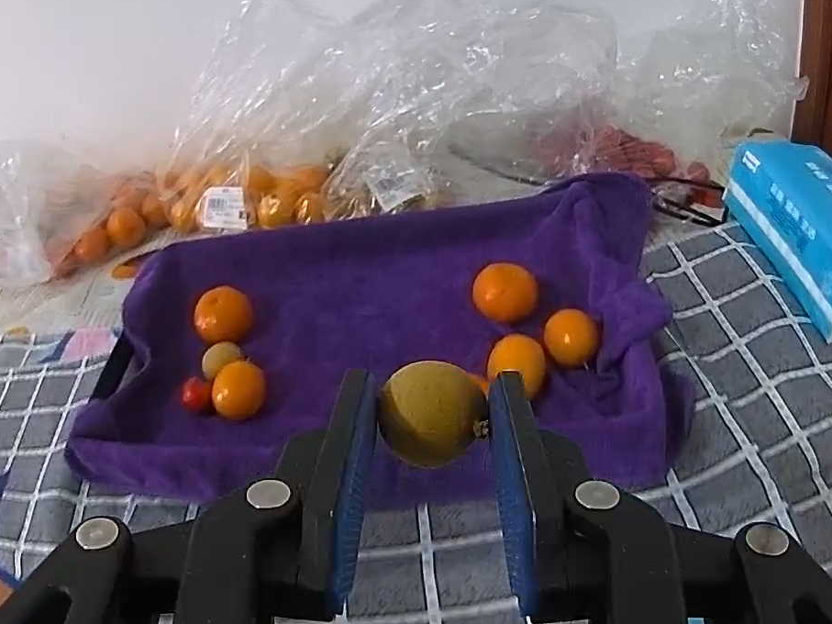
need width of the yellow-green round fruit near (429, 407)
Maybe 2.3 cm.
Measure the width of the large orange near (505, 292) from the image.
About 4.1 cm, judging by the image.
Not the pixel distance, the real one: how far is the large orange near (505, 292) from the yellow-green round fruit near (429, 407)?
roughly 23.0 cm
